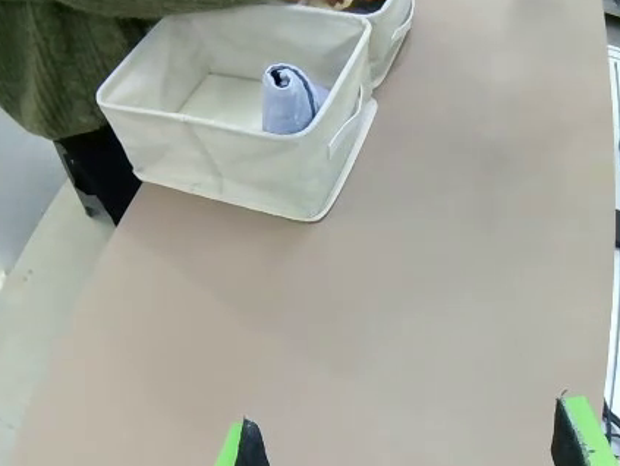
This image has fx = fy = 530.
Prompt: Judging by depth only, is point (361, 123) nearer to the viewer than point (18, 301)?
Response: Yes

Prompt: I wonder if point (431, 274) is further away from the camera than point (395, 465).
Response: Yes

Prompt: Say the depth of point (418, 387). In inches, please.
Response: About 19.6 in

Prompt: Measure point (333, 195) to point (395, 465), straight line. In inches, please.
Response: About 12.3 in

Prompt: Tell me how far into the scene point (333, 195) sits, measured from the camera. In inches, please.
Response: About 24.5 in

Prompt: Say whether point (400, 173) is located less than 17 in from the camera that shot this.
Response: No

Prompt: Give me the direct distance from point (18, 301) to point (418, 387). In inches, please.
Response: About 63.1 in

